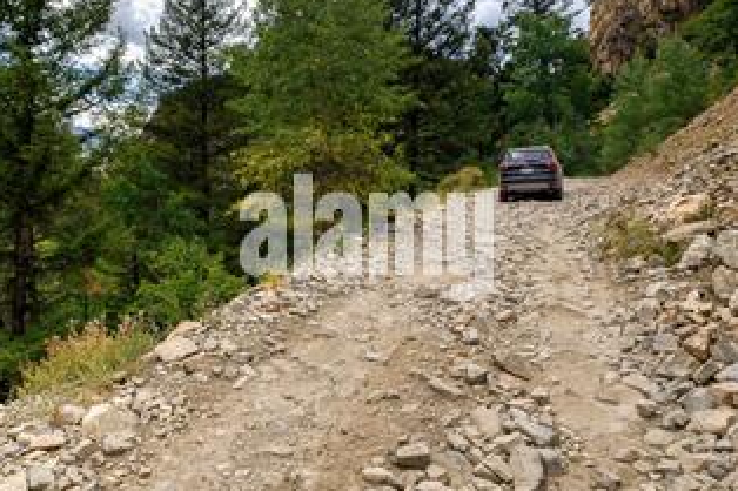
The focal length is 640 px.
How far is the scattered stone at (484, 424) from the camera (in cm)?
528.1
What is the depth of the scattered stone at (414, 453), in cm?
478.5
